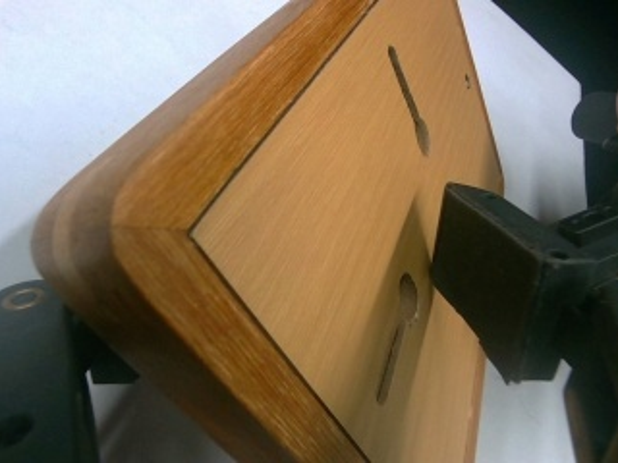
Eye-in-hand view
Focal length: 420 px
camera depth of the point at <497, 298> - 0.086 m
distance between the point at <503, 89> and the point at <33, 130> - 0.290 m
the point at <161, 444> camera depth - 0.104 m
the point at <267, 429> depth value - 0.066 m
